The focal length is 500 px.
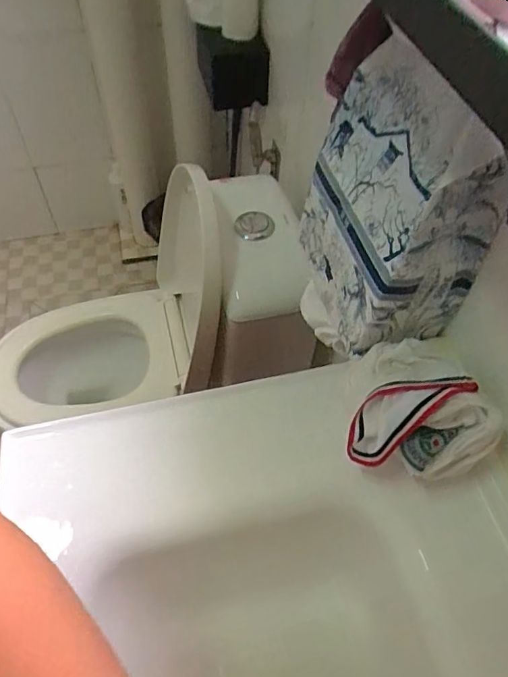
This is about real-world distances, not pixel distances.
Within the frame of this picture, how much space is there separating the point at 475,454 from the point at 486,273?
18.3cm

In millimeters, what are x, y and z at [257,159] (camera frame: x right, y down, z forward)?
(7, -395, 1086)

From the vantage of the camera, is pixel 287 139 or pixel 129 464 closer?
pixel 129 464

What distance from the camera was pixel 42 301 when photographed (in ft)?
5.376

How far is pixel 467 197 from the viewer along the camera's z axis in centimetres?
43.5

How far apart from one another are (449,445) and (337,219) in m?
0.259

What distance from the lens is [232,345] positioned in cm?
84.2

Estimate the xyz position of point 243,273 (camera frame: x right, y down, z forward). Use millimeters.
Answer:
(-18, -110, 840)

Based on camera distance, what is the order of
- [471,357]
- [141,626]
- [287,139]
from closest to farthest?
[141,626] < [471,357] < [287,139]

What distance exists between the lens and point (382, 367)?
0.483m

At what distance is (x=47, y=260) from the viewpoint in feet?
5.551

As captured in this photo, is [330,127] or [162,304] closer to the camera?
[330,127]

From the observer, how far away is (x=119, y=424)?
51.8cm

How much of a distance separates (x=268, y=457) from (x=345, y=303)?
188mm

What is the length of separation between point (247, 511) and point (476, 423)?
0.231m

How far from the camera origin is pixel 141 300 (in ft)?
3.752

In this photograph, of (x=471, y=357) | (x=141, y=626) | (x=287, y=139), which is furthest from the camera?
(x=287, y=139)

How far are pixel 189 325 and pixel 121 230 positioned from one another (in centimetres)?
71.5

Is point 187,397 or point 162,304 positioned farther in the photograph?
point 162,304

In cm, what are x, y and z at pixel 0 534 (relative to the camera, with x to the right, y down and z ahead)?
(-15.3, 11.8, 30.3)

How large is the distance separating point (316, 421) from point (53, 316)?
0.809 meters

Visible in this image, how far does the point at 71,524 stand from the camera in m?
0.477

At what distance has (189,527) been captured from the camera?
19.12 inches
